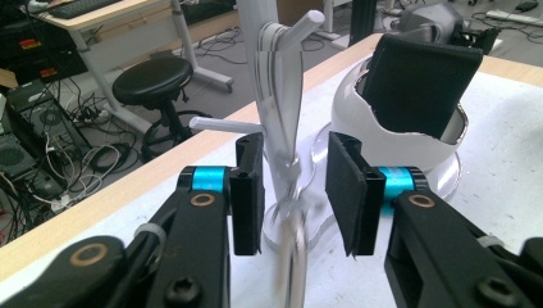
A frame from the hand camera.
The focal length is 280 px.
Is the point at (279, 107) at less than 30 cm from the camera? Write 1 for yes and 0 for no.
1
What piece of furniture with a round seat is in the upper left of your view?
a stool
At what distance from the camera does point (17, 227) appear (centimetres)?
112.4
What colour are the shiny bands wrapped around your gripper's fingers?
teal blue
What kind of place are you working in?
a cluttered lab or workshop
